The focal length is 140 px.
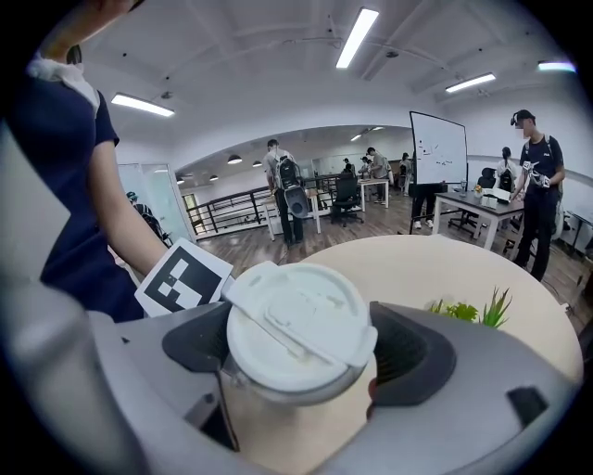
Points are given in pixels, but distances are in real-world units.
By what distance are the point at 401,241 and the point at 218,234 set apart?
4231 millimetres

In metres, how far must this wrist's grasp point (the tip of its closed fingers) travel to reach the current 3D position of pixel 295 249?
2.126

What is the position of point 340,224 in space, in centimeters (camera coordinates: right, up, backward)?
(83.3, 21.2, -275.5)

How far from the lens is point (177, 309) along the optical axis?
80mm

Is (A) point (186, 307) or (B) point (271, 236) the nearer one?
(A) point (186, 307)

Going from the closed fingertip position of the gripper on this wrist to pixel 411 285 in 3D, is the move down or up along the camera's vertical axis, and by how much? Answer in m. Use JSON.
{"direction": "down", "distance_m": 0.088}

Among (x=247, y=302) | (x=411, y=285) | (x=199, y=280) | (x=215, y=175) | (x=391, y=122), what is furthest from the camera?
(x=215, y=175)

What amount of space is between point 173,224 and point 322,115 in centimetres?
452.8

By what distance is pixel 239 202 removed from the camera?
12.163 ft

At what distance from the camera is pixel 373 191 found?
3.688 m

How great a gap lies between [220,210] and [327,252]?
4123 mm

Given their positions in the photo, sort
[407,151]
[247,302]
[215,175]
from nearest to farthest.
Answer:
[247,302] → [407,151] → [215,175]

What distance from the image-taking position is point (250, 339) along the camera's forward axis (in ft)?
0.200

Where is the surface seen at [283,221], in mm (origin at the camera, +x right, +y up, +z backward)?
(-245, 229, -2235)

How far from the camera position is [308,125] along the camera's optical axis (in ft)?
8.640

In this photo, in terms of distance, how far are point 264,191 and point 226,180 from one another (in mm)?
1541

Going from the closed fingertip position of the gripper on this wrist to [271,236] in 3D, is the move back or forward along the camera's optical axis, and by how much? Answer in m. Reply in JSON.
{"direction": "forward", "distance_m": 2.599}

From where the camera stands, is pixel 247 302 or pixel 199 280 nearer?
pixel 247 302

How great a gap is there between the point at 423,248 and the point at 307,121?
3.351m

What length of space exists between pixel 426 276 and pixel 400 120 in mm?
4188

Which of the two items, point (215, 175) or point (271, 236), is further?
point (215, 175)

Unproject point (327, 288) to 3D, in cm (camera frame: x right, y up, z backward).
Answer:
(1.8, -3.3, -8.3)

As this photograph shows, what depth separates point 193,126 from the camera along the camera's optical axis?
2379 mm

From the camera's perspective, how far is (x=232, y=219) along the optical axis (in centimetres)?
380.3

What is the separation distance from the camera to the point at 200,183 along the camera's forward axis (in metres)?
3.971

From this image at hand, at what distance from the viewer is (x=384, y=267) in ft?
1.374

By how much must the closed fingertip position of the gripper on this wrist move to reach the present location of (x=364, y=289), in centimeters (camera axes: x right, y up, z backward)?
(18.9, -9.9, -24.9)
